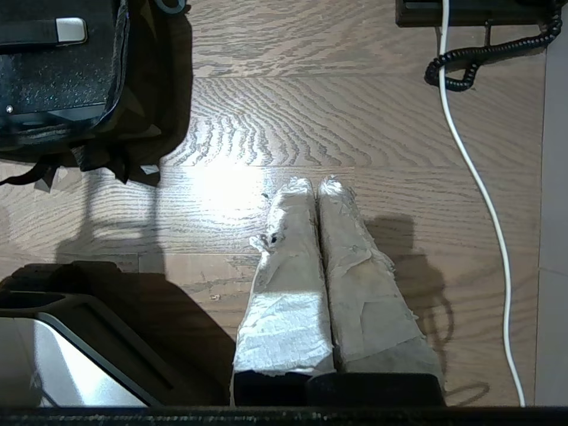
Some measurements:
- Quick sanity check: the spot at pixel x=93, y=121 more than 30 cm out from the camera? (Y/N)
- Y.
- Work out how far the spot at pixel x=528, y=381 is from the spot at pixel x=542, y=23. A rough figure will do. Answer in a sentence.
- I get 54 cm.
- distance camera the spot at pixel x=528, y=381
A rough figure will do. Tell me briefly.
- Maybe 60 cm.
- Find the depth of the spot at pixel x=542, y=23. A rough figure will do. Tell me briefly.
- 54 cm from the camera.
- Which one's further back, the spot at pixel x=161, y=61 or the spot at pixel x=139, y=197? Answer in a sentence.
- The farther one is the spot at pixel x=139, y=197.
- Depth estimate for the spot at pixel x=515, y=78, please. A rough figure will do. Answer in a sentence.
- That's 56 cm.
